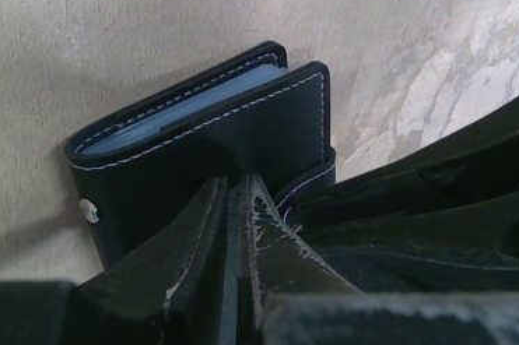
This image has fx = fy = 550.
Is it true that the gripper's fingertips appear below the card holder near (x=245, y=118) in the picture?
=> Yes.
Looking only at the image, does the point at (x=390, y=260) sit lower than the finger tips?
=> Yes.
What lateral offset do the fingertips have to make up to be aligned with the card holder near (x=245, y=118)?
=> The left-right offset of the card holder with respect to the end effector is 3 mm to the right.
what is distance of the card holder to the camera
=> The depth of the card holder is 149 mm.
